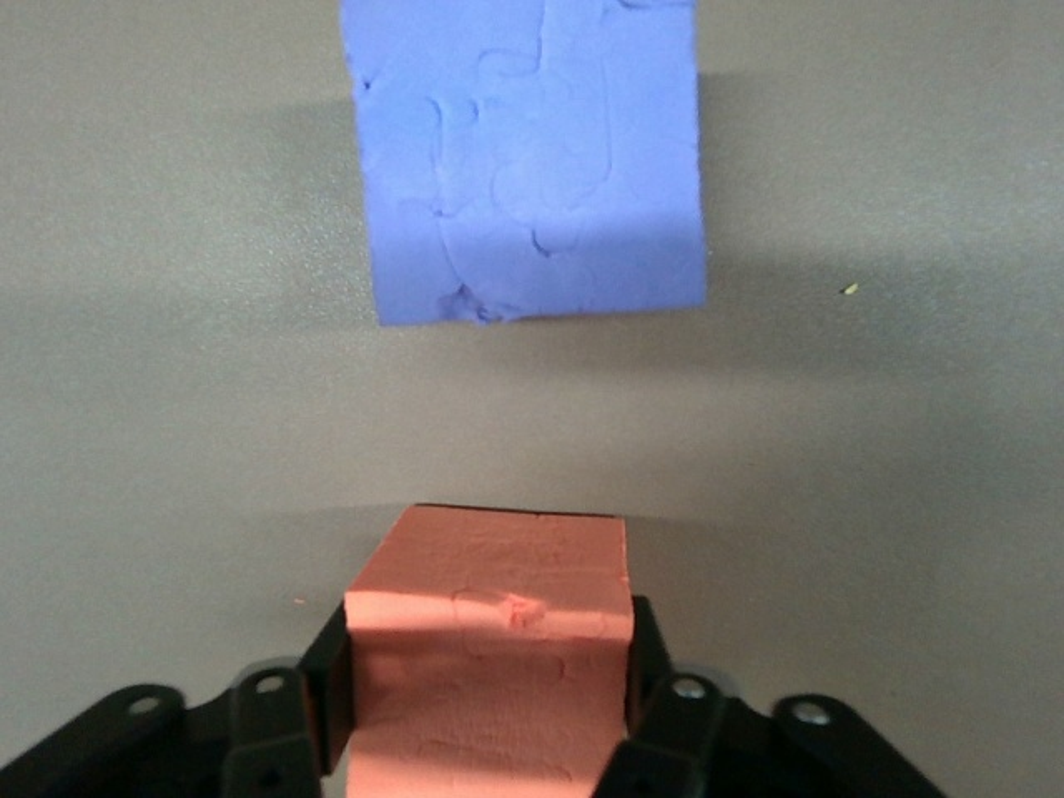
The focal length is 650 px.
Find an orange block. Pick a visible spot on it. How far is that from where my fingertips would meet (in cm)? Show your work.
Where the fingertips would meet: at (496, 649), depth ≈ 16.4 cm
Orange block: at (489, 615), depth ≈ 13.3 cm
Ahead = object depth − fingertip depth = 13.3 − 16.4 = -3.1 cm
Right of the fingertips ≈ 0.0 cm
Down from the fingertips ≈ -1.9 cm
Straight-line distance = √(ahead² + right² + down²) = √((-3.1)² + 0.0² + (-1.9)²) = 3.6 cm
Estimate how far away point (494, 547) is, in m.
0.161
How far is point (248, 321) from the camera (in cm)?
17.9
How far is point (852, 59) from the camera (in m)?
0.159
